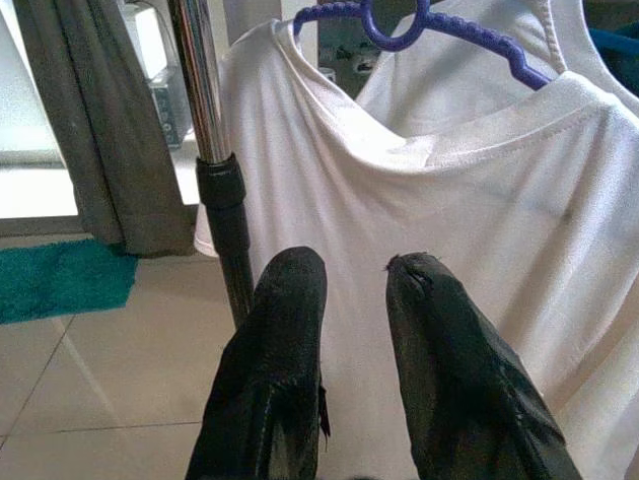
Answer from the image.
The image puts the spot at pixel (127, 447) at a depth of 0.88 m.
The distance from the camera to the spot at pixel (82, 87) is 0.97 m.
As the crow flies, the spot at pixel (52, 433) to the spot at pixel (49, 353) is 0.24 m.
